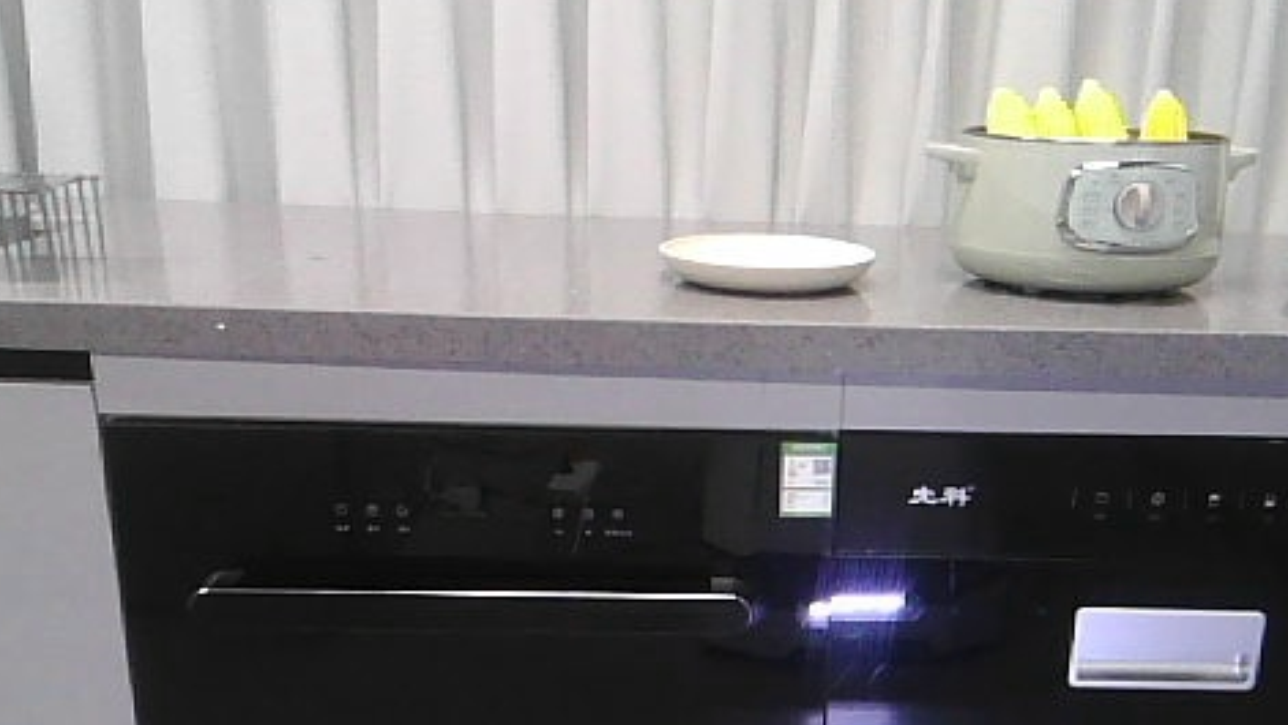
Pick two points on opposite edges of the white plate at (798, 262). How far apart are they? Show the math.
Physical size: about 17.4 cm
Edge pixels: (668, 262), (870, 262)
Size in pixels = 870 - 668 = 202 px
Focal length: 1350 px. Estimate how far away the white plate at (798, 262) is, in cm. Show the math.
Depth = focal length * physical size / size in pixels = 1350 * 17.4 / 202 = 116.3 cm
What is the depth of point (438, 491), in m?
1.097
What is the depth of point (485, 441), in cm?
108.5
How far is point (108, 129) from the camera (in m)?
1.624
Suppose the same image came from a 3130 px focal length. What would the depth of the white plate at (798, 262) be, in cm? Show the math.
Depth = focal length * physical size / size in pixels = 3130 * 17.4 / 202 = 269.6 cm
